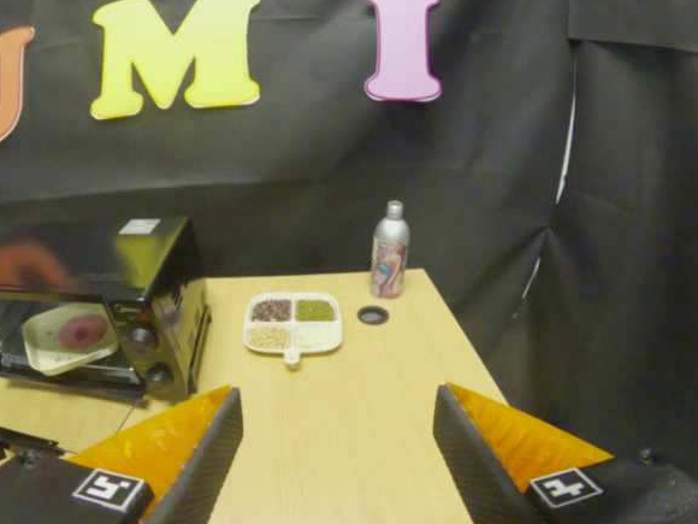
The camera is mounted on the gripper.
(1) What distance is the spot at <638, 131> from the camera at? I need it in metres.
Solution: I'd estimate 0.579 m.
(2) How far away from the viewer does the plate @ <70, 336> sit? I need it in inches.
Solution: It's about 17.5 in away.
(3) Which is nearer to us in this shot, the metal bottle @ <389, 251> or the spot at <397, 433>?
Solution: It looks like the spot at <397, 433> is nearer.
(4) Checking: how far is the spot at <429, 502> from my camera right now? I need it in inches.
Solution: It's 13.2 in away.
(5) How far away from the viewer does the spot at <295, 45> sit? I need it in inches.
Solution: Depth: 24.8 in.
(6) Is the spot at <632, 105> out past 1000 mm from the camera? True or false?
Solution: False
